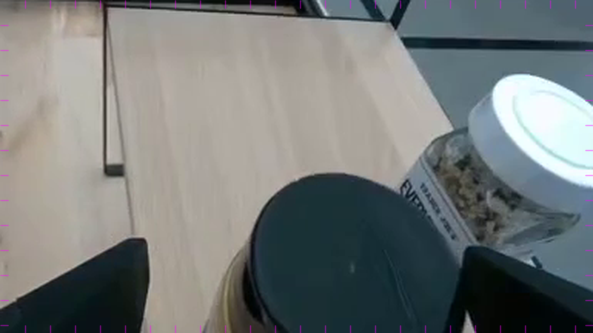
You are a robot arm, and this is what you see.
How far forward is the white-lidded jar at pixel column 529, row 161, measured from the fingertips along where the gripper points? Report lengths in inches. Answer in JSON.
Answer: {"estimate_in": 1.3}
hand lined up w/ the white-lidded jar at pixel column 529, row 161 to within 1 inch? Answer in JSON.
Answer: {"estimate": false}
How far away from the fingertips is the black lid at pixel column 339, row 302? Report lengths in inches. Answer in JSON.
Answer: {"estimate_in": 0.8}
